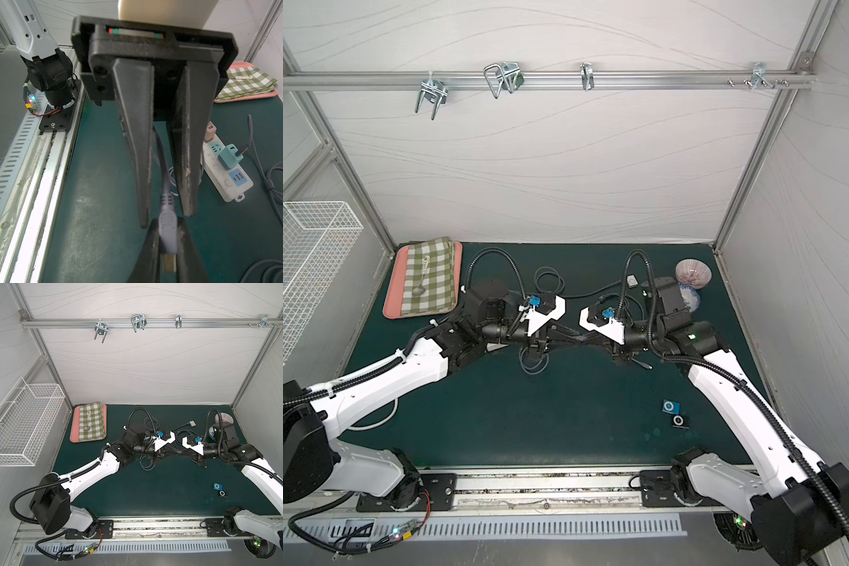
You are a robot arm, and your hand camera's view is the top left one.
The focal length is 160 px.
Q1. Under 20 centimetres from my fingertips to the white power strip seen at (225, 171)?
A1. no

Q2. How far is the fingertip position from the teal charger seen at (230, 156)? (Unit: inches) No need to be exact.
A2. about 13 inches

